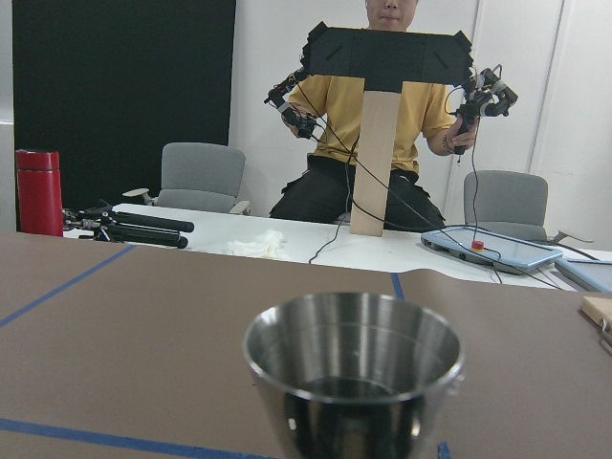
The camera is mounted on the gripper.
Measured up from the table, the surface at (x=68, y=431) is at 0.000 m.
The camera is 0.224 m above the table.
